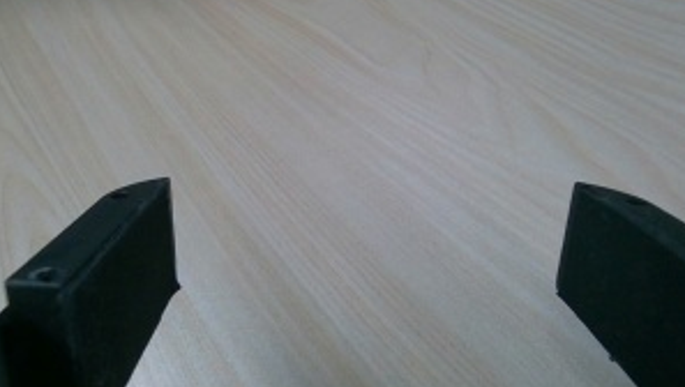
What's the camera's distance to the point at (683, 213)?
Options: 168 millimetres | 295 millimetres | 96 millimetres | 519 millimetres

168 millimetres

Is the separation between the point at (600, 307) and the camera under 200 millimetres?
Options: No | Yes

Yes

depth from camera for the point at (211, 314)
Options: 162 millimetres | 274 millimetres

162 millimetres

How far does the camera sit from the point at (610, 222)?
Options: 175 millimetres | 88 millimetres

88 millimetres

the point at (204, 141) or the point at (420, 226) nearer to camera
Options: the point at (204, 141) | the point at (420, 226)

the point at (420, 226)

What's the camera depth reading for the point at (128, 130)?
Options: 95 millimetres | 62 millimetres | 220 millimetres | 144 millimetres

220 millimetres

